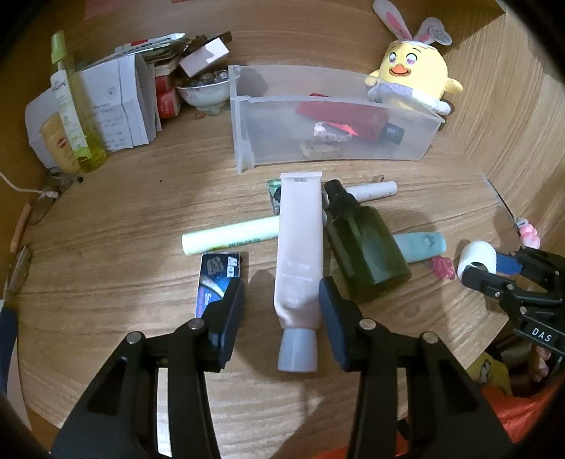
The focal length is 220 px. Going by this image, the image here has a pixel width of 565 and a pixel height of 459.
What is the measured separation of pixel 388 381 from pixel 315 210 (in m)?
0.119

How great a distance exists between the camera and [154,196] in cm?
18.5

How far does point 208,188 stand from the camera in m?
0.194

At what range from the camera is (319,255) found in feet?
0.434

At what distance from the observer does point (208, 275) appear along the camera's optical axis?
0.134m

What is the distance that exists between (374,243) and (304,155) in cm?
13.1

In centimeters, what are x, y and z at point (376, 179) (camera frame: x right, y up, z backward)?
(10.1, 5.2, -21.2)

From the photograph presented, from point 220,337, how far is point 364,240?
3.77 inches

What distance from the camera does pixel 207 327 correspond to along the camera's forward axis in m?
0.073

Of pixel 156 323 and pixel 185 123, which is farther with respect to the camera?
pixel 185 123

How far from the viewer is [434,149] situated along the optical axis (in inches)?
11.50

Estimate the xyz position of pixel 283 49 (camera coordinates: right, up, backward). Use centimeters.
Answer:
(0.3, 33.9, -30.8)

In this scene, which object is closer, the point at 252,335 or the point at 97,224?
the point at 252,335

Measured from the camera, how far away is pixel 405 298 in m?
0.137

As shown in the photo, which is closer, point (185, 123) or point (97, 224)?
point (97, 224)

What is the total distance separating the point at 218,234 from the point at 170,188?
0.093m

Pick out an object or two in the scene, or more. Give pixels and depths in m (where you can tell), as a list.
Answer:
- pale green tube (230, 237): 0.148 m
- pink tube (300, 254): 0.130 m
- clear bin (335, 141)
- white tube (371, 191): 0.187 m
- yellow plush chick (411, 79): 0.266 m
- dark green bottle (364, 244): 0.123 m

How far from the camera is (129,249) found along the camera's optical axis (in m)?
0.148
